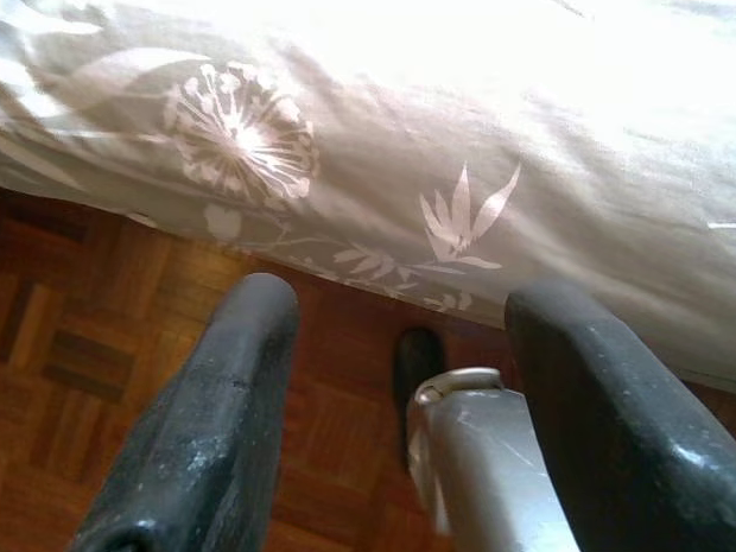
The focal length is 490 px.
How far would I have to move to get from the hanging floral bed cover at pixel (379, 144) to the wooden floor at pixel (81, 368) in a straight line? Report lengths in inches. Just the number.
26.3
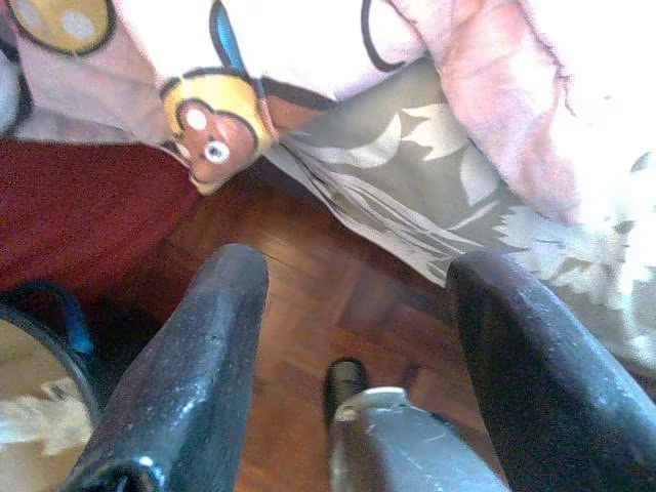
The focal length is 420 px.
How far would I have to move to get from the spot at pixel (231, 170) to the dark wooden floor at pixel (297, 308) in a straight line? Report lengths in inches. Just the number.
16.5
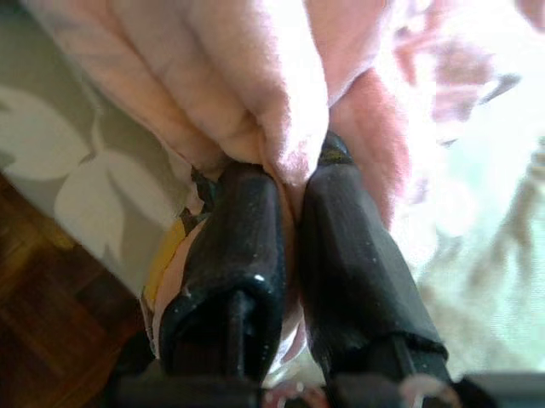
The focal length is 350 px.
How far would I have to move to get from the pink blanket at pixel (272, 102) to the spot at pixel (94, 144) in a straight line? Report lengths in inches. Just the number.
3.1
